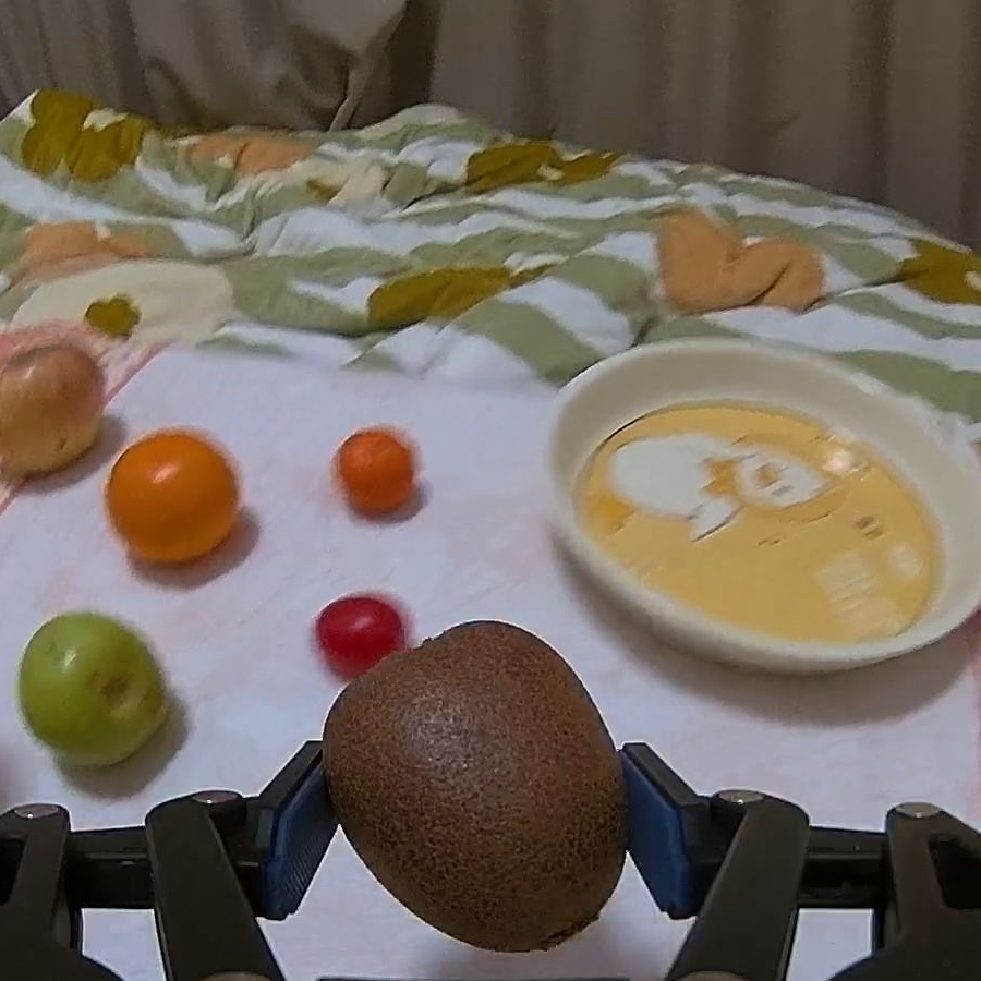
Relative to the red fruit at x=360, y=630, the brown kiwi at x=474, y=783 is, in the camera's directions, 3.9 cm right, 1.0 cm down and 16.3 cm back.
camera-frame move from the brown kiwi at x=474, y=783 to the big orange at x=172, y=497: 12.0 cm left, 6.0 cm up and 19.1 cm forward
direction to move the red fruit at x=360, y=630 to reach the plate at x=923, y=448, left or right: right
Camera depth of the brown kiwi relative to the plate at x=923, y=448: closer.
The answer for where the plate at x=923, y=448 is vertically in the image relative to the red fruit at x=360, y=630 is up.
